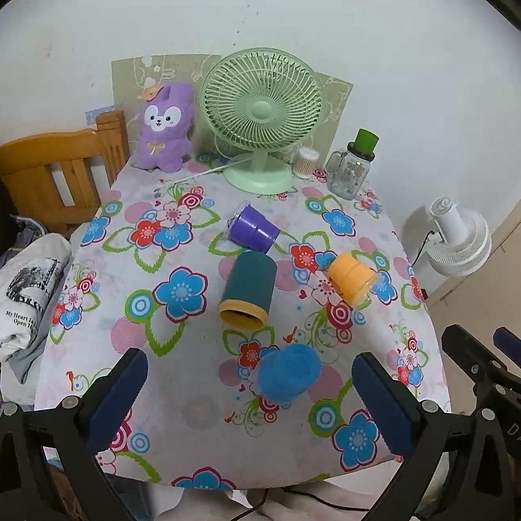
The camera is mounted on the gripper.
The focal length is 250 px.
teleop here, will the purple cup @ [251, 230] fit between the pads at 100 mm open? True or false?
True.

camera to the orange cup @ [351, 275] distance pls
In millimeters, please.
375 mm.

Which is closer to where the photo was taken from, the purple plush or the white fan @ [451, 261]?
The purple plush.

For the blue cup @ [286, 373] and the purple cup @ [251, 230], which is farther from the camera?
The purple cup.

